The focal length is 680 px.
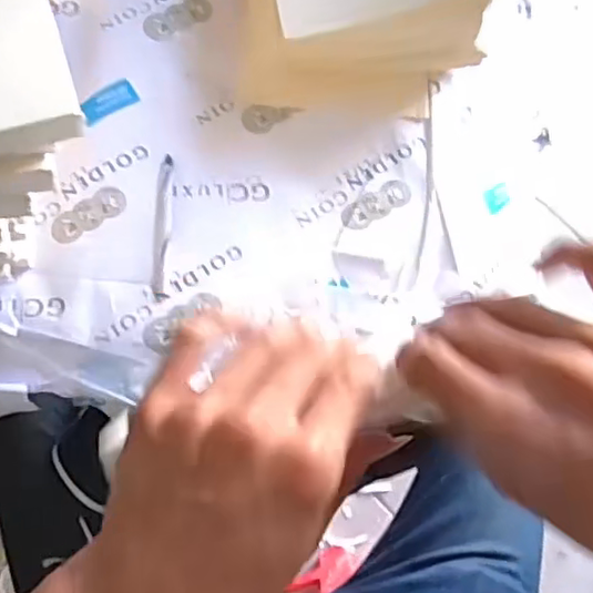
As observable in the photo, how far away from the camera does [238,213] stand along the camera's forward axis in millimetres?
562

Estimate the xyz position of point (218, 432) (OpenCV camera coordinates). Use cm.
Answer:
(-2.6, 4.5, 22.7)

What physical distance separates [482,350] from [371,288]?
0.982 feet

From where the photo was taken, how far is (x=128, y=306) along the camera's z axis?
1.747ft

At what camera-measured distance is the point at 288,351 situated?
0.860 feet

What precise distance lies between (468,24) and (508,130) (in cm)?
86.8

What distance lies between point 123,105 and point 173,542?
1.467 feet

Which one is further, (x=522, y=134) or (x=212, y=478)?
(x=522, y=134)

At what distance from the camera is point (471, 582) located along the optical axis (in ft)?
1.876

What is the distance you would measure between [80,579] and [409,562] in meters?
0.430

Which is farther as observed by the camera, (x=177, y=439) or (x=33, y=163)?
(x=33, y=163)

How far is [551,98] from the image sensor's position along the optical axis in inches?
55.08

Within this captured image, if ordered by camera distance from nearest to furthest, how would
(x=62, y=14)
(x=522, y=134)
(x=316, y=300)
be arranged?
1. (x=316, y=300)
2. (x=62, y=14)
3. (x=522, y=134)

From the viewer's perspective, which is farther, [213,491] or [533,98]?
[533,98]

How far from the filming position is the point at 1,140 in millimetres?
346

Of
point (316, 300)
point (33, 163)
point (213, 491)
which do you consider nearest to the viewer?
point (213, 491)

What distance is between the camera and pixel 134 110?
58.1cm

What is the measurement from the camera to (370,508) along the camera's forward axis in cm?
112.8

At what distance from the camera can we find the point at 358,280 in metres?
0.546

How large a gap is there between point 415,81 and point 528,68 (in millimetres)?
917

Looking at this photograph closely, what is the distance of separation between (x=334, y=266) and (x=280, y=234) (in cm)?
5.2

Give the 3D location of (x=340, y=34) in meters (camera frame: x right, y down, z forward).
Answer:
(0.036, -0.216, 0.556)

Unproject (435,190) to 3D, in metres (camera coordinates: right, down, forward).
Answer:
(0.116, -0.089, 0.569)
